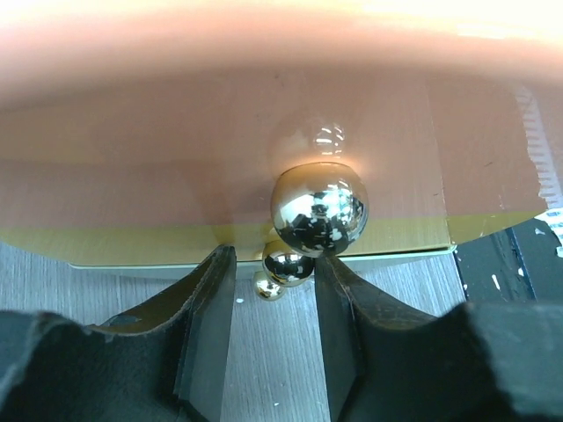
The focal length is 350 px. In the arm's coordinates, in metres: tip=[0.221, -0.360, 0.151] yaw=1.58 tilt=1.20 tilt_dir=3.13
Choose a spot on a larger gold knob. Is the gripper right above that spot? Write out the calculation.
Larger gold knob: pixel (318, 207)
Going straight down, the gripper lands at: (274, 255)
Offset right in the picture: about 0.005 m
Offset up in the picture: about -0.005 m (measured parallel to the ground, though from here the point appears above the landing spot)
Picture right, in the arm's axes = (cos(yaw), sin(yaw)) = (cos(1.58), sin(1.58)) = (-0.009, 1.000)
Picture up, in the arm's axes = (-sin(yaw), cos(yaw)) = (-1.000, -0.009)
Move = offset right * picture right + offset up * picture up = 0.005 * (-0.009, 1.000) + (-0.005) * (-1.000, -0.009) = (0.005, 0.005) m
New position = tip + move = (0.221, -0.360) + (0.005, 0.005) = (0.226, -0.355) m
Length of the move = sqrt(0.005^2 + 0.005^2) = 0.007 m
Lined up (within 0.02 m)? 0.007 < 0.02, so yes
